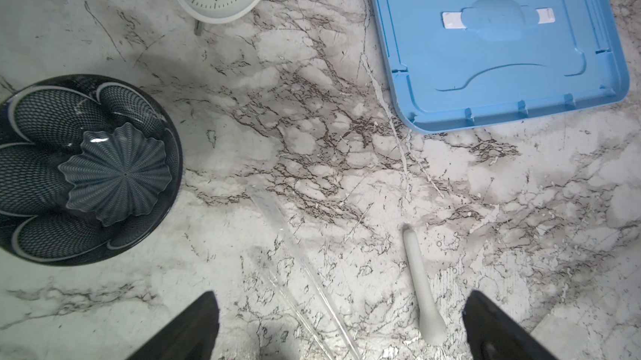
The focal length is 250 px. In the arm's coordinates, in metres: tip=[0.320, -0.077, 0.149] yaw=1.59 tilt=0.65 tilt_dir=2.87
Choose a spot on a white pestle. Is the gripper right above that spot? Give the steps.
White pestle: at (432, 326)
Spot straight below the gripper: (304, 247)
Offset right in the picture ≈ 0.117 m
Offset up in the picture ≈ -0.067 m
Picture right, in the arm's axes = (cos(yaw), sin(yaw)) = (cos(1.59), sin(1.59)) = (-0.019, 1.000)
Picture up, in the arm's axes = (-sin(yaw), cos(yaw)) = (-1.000, -0.019)
Move = offset right × picture right + offset up × picture up = 0.117 × (-0.019, 1.000) + (-0.067) × (-1.000, -0.019) = (0.065, 0.118) m
Goal = tip + move = (0.320, -0.077) + (0.065, 0.118) = (0.385, 0.041) m
Distance to move = √(0.065² + 0.118²) = 0.135 m
Lined up (within 0.02 m)? 0.135 ≥ 0.02, so no
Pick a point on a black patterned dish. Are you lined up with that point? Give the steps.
Black patterned dish: at (76, 150)
Spot straight below the gripper: (304, 247)
Offset right in the picture ≈ -0.175 m
Offset up in the picture ≈ 0.076 m
Picture right, in the arm's axes = (cos(yaw), sin(yaw)) = (cos(1.59), sin(1.59)) = (-0.019, 1.000)
Picture up, in the arm's axes = (-sin(yaw), cos(yaw)) = (-1.000, -0.019)
Move = offset right × picture right + offset up × picture up = -0.175 × (-0.019, 1.000) + 0.076 × (-1.000, -0.019) = (-0.073, -0.176) m
Goal = tip + move = (0.320, -0.077) + (-0.073, -0.176) = (0.247, -0.253) m
Distance to move = √((-0.073)² + (-0.176)²) = 0.191 m
Lined up (within 0.02 m)? 0.191 ≥ 0.02, so no
